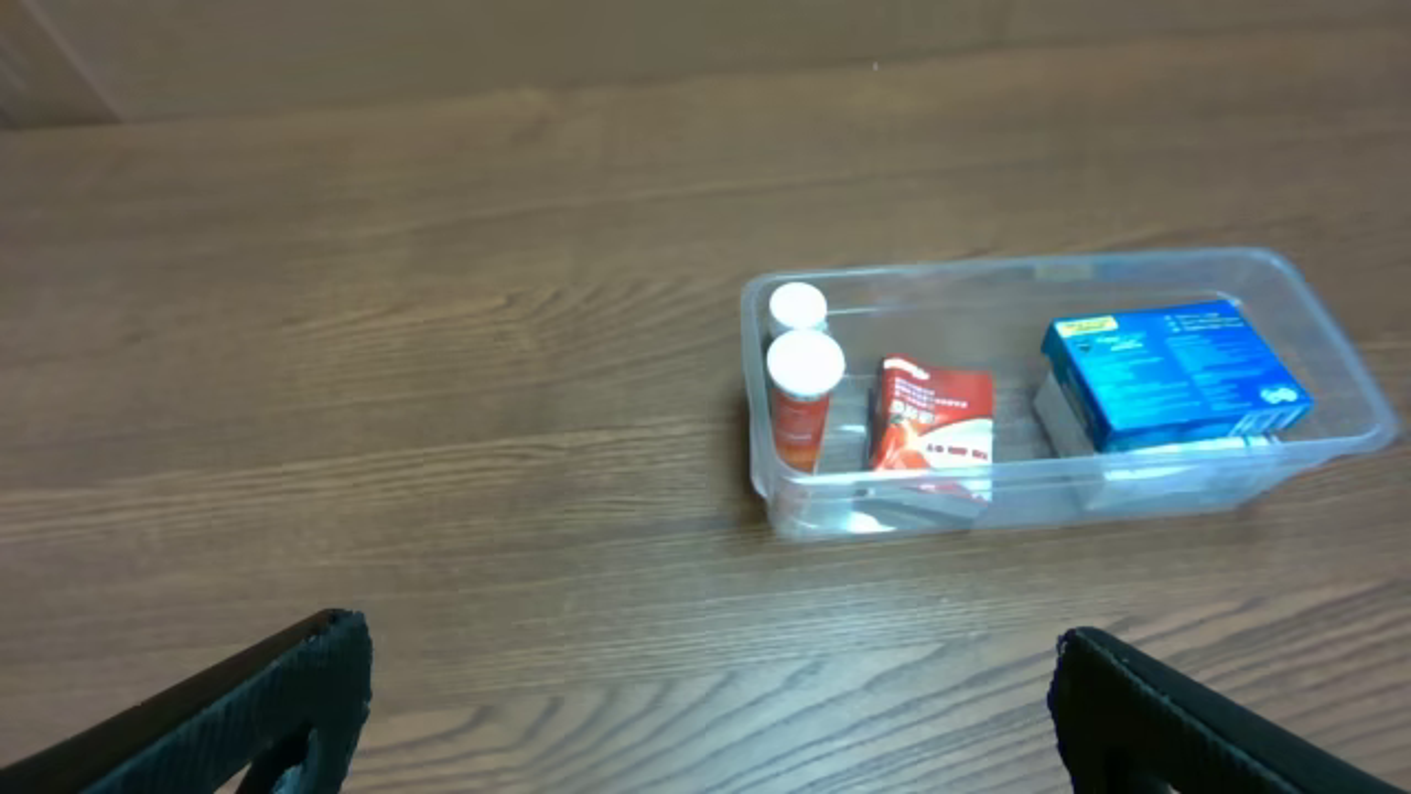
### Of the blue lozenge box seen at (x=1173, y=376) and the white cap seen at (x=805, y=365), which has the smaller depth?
white cap

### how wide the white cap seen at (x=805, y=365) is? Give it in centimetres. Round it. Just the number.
3

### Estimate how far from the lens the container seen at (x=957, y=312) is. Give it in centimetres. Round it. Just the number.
43

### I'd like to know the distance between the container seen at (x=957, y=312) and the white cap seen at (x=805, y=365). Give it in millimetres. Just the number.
161

